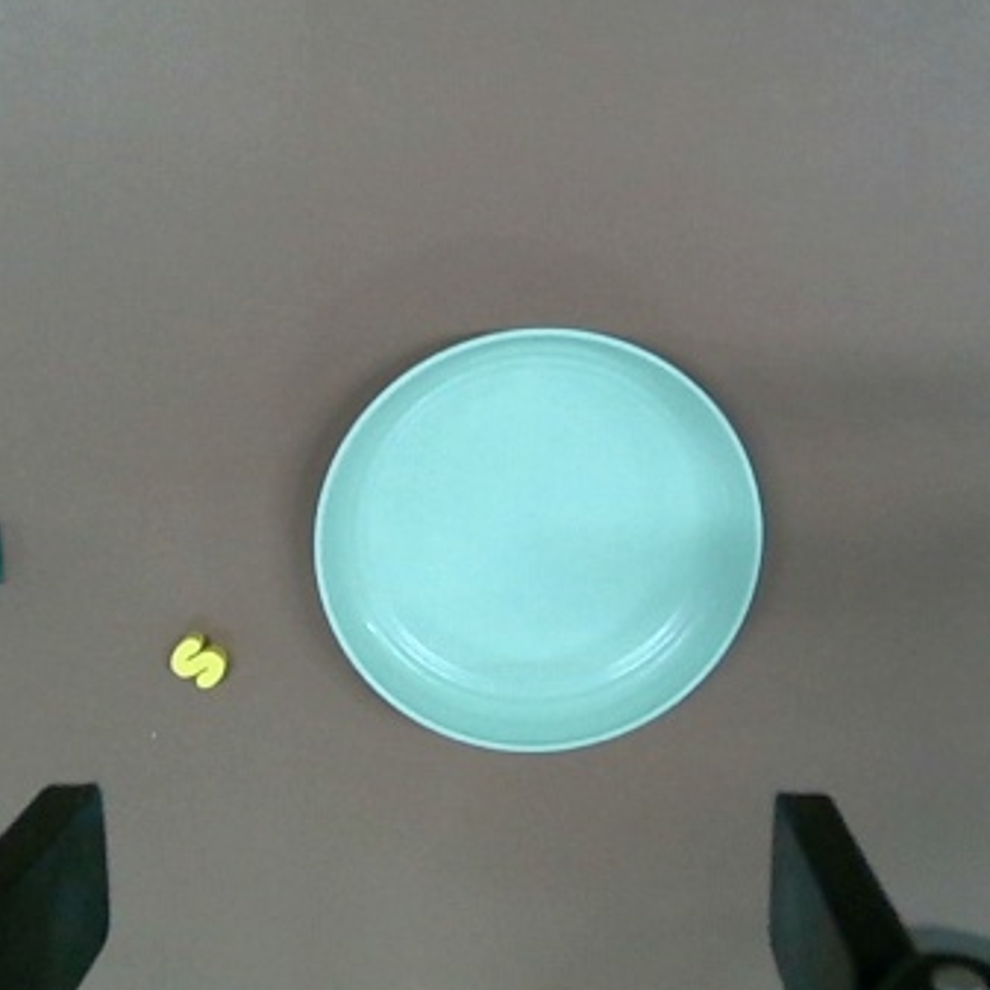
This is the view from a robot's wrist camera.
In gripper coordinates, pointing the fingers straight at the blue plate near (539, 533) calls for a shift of 0.8 inches right and 1.6 inches down.
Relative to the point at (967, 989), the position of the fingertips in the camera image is higher.
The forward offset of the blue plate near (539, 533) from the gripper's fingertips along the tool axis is 14.1 inches.
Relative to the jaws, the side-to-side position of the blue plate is 0.8 inches right.
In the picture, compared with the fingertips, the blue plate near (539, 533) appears higher.
